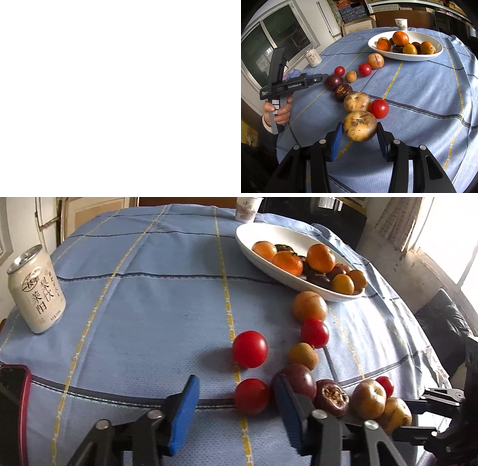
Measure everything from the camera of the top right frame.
### how wide is the small tan fruit at (351, 76), more than 1.2 centimetres?
yep

### Depth check: which is nearer the camera, the red tomato at (379, 109) or the large orange-brown fruit at (375, 60)?
the red tomato

### how far is the yellow-brown fruit at (360, 126) from the worktop at (418, 94) in real life
12.0 centimetres

### Depth to the dark wrinkled fruit at (343, 90), please.
17.8 centimetres

